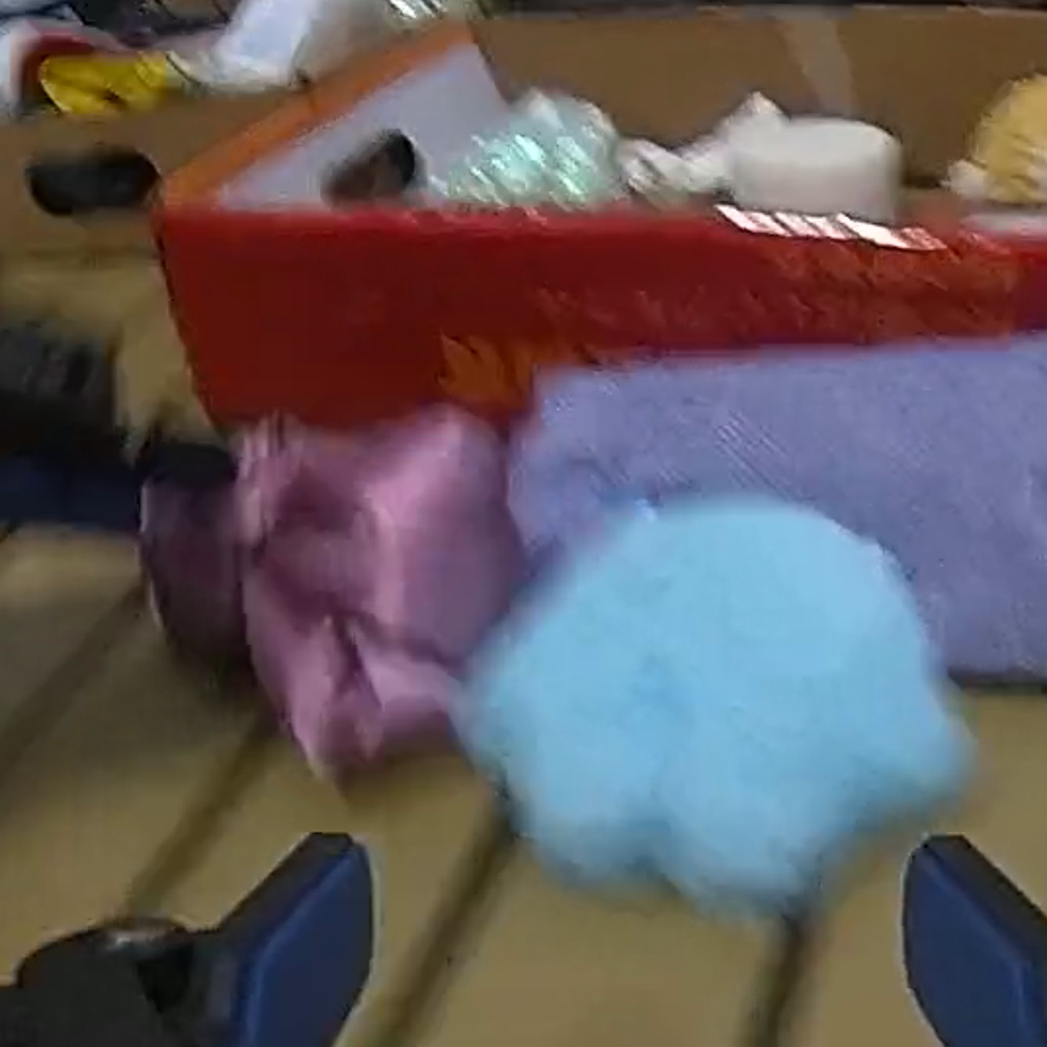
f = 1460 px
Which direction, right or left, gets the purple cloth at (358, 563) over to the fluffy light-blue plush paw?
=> Right
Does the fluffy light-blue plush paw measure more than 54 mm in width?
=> Yes
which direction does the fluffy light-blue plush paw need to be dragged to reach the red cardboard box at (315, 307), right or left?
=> Left
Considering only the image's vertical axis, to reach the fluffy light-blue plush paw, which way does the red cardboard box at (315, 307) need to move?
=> Down
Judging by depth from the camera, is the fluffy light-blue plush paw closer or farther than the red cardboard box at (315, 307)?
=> Closer
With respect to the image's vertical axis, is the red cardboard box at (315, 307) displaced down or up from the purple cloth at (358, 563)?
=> Up
